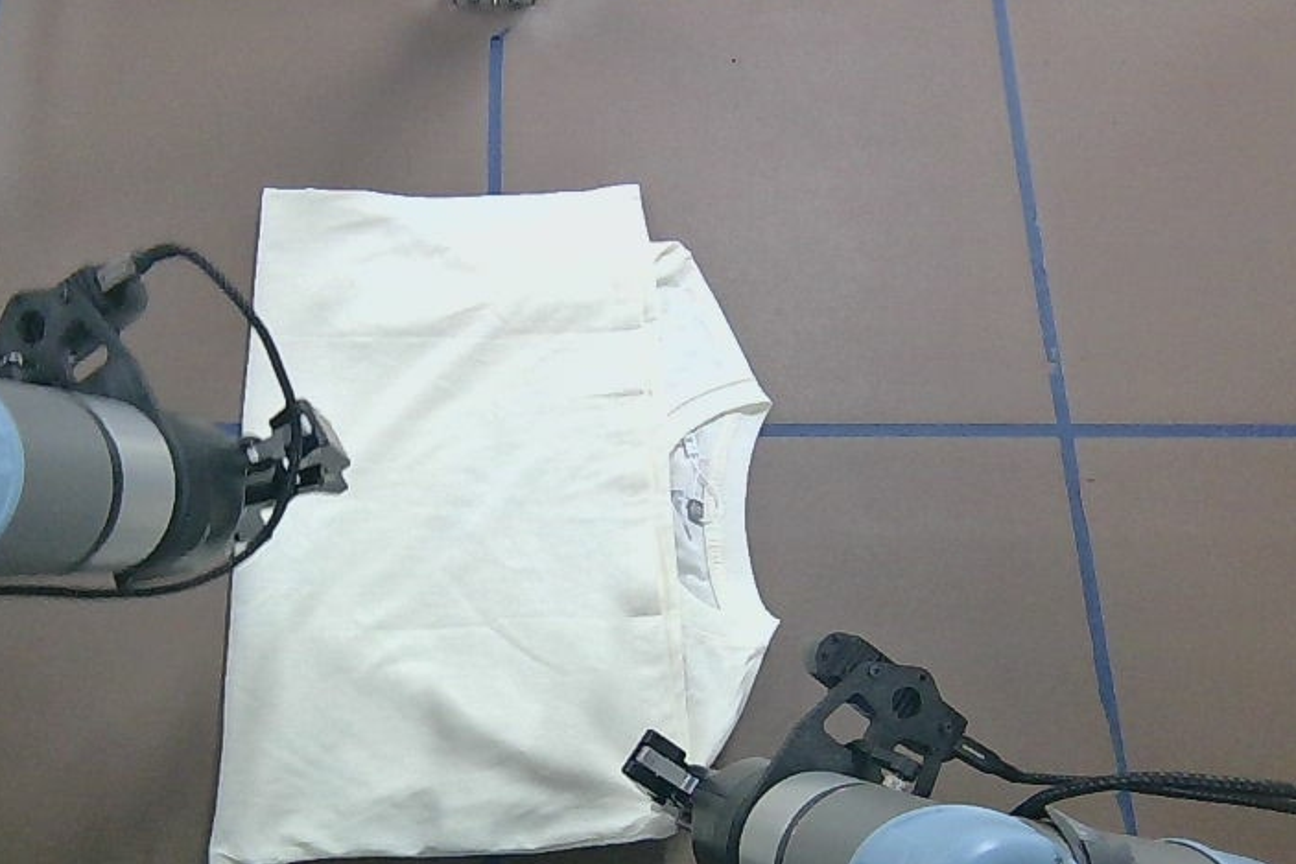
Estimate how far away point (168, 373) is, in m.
0.91
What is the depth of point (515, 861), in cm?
79.5
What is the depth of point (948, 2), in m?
1.04
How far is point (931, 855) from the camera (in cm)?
44.0
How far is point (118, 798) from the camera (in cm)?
80.4
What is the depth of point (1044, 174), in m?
0.98
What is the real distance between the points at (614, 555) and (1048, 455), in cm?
31.4
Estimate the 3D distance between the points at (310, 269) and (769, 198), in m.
0.35
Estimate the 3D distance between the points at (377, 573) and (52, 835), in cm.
25.9
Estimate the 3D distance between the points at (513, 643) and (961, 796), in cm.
30.0
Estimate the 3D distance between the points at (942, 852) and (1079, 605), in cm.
48.2
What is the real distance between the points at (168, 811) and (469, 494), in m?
0.28
